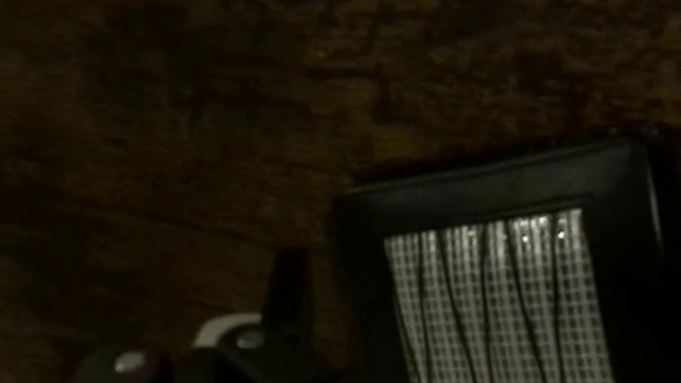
- What is the true 3D distance from point (132, 57) to point (94, 273) in cm?
- Somewhere around 8.1cm.
- How much distance separates the camera from point (132, 57) in cm?
- Somewhere near 23.5cm.
- Which one is deeper in the image, point (536, 166) or point (232, 338)?
- Point (536, 166) is more distant.
- From the camera, how far is point (419, 314) in cm?
- Looks like 18.6cm.
- Camera distance of point (96, 248) in cm?
- Close to 25.3cm.
- What's the camera depth reading for point (243, 25) in cm?
- That's 21.9cm.
- Check whether the distance from the camera to point (94, 273) is below 38cm. Return a boolean.
- true
